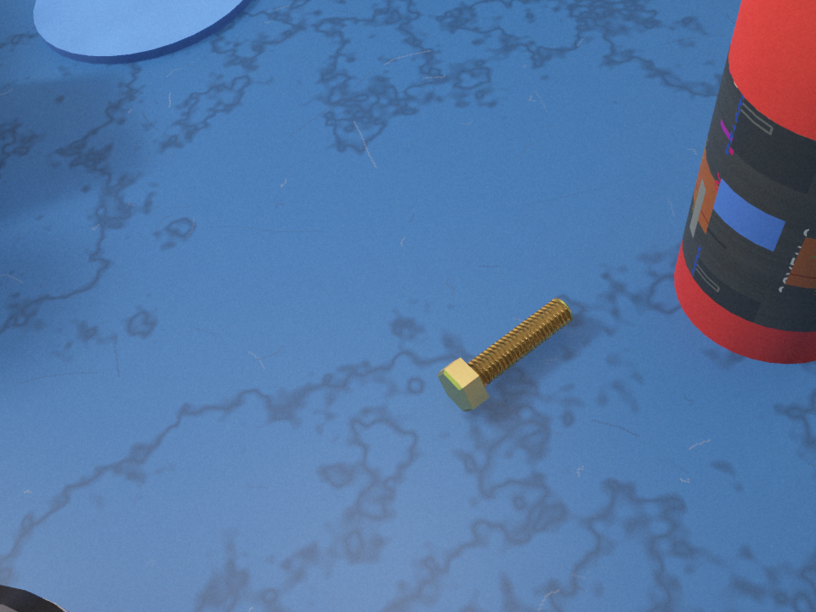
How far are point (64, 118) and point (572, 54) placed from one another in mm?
193

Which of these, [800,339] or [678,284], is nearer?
[800,339]

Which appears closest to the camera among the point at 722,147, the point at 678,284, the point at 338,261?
the point at 722,147

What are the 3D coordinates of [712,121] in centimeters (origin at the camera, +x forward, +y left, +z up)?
(17.2, -6.8, 4.1)

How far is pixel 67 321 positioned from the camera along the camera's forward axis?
0.776 ft

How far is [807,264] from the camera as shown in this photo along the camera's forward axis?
16.7cm

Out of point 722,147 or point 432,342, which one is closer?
point 722,147

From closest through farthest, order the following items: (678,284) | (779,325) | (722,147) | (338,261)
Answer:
(722,147)
(779,325)
(678,284)
(338,261)

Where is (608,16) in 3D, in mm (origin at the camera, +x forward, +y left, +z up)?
(290, -75, 109)

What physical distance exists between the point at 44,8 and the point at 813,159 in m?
0.32

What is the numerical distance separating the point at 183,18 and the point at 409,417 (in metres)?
0.21

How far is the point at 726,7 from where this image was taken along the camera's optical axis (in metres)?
0.28

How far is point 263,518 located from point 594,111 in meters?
0.17

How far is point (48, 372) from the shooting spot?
0.23 m

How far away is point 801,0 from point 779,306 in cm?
7.3

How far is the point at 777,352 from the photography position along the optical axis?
0.19 m

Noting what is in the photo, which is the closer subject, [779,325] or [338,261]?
[779,325]

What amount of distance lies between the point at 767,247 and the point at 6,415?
204 millimetres

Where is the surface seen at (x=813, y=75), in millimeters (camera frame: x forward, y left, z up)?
(135, -71, 40)

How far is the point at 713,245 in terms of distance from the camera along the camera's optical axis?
0.600ft

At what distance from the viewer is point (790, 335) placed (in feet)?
0.62

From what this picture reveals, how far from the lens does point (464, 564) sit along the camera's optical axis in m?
0.18

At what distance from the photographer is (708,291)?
0.637ft
